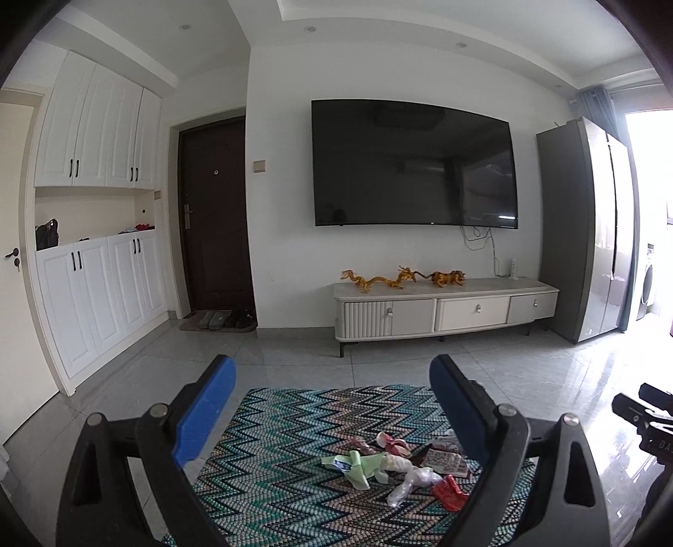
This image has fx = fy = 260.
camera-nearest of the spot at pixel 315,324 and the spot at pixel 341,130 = spot at pixel 341,130
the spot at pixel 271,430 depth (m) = 0.5
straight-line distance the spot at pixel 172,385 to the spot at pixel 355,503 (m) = 1.4
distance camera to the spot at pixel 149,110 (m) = 1.6
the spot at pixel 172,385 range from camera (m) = 1.3
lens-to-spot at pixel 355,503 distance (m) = 0.3
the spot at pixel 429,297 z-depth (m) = 1.5
